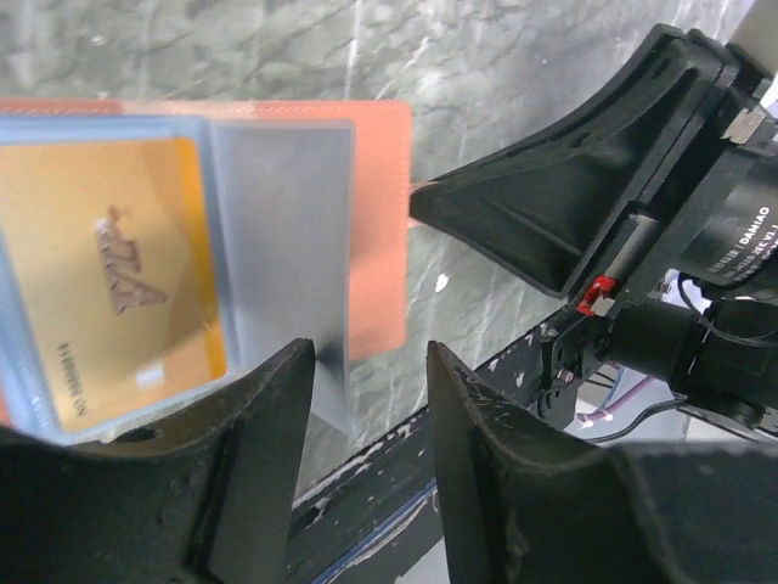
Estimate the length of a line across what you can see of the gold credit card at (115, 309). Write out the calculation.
Physical span ~ 8.5 cm
Endpoints: (92, 142), (129, 411)
Span in pixels = sqrt((129 - 92)**2 + (411 - 142)**2) = 272 px
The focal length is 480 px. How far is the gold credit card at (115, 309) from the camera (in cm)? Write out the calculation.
Depth = focal length * physical span / span in pixels = 480 * 8.5 / 272 = 15.0 cm
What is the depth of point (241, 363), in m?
0.183
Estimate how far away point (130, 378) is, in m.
0.155
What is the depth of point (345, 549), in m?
0.272
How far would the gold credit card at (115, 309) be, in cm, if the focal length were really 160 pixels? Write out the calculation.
Depth = focal length * physical span / span in pixels = 160 * 8.5 / 272 = 5.0 cm
